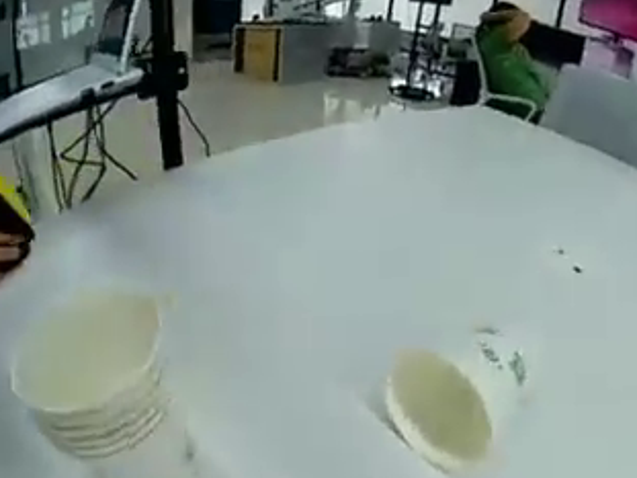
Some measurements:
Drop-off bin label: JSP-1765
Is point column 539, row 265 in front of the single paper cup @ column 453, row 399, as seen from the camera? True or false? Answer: False.
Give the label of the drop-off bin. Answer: JSP-1765
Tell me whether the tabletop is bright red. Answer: No, it isn't.
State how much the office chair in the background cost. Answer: The photo can't show its price.
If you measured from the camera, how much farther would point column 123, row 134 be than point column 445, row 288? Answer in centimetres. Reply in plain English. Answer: The gap is 281.5 centimeters.
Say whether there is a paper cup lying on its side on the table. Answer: Yes, a paper cup is lying on its side on the table.
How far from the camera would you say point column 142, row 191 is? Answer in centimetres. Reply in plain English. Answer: It's about 54.1 centimeters away.
